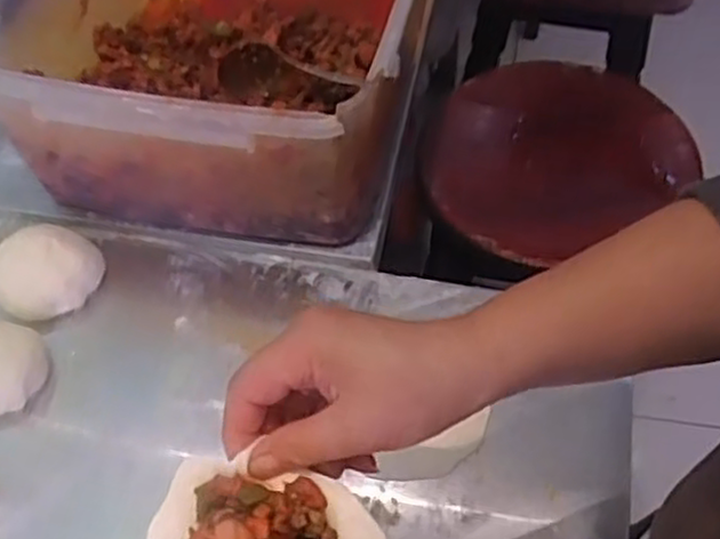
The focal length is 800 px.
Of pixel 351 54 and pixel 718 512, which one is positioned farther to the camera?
pixel 351 54

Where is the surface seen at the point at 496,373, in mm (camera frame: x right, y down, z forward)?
(60, 46, 346)

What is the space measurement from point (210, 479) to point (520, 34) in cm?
88.1

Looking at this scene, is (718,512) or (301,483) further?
(301,483)

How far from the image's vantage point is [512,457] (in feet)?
1.788

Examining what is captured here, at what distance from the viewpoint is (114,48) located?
0.749m

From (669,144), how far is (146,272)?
547 mm

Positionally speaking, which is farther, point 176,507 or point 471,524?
point 471,524

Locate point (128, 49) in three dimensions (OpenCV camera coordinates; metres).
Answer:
(-0.202, -0.193, 0.757)

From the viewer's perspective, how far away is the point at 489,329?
1.159 feet

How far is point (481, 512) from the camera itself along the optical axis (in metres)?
0.522

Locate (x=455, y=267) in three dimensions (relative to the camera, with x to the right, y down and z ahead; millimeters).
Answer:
(90, -1, 751)

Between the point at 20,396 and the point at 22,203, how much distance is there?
17.8 centimetres

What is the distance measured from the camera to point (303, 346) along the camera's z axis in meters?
0.352

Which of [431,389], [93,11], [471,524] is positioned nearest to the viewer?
[431,389]

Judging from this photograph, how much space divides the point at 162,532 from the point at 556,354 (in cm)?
19.4

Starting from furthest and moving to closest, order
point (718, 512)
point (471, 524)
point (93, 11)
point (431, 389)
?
1. point (93, 11)
2. point (471, 524)
3. point (431, 389)
4. point (718, 512)

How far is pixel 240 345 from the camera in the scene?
24.09 inches

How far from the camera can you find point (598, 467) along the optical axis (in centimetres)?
53.8

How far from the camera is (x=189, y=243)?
0.668 metres

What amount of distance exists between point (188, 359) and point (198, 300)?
50mm

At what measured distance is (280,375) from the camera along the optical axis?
0.353m

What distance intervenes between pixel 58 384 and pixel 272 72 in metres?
0.304
